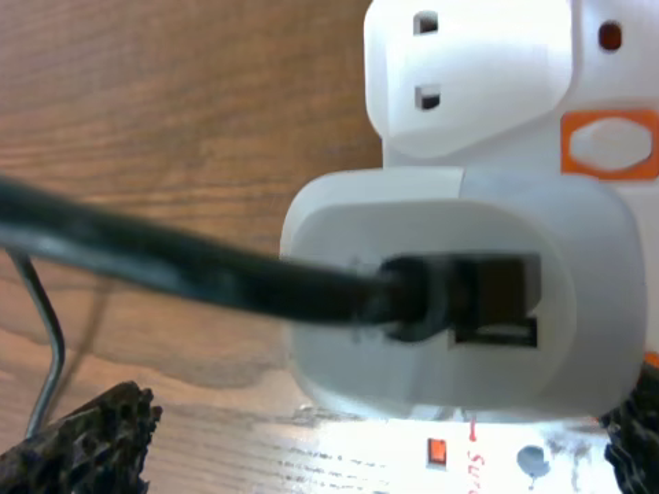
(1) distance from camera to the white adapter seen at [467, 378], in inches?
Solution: 2.9 in
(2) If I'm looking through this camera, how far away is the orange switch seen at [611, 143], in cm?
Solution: 9.3 cm
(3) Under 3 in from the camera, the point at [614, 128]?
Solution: no
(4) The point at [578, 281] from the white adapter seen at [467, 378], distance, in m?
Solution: 0.024 m
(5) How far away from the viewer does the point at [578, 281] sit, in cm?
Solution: 6.6 cm
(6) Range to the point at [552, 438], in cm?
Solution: 9.9 cm
